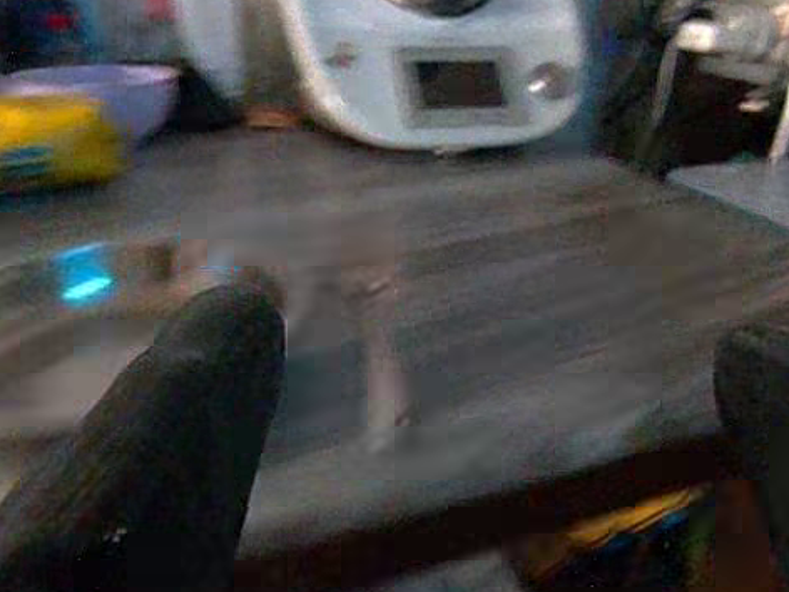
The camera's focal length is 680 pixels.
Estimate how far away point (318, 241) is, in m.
0.435
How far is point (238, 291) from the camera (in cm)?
9.5
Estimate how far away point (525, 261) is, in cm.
41.9
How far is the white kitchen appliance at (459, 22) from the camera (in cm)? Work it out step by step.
True span: about 29.5 cm
Edge pixels: (281, 22), (582, 22)
Span in pixels = 582 - 281 = 301 px
Depth = focal length * true span / span in pixels = 680 * 29.5 / 301 = 66.6 cm
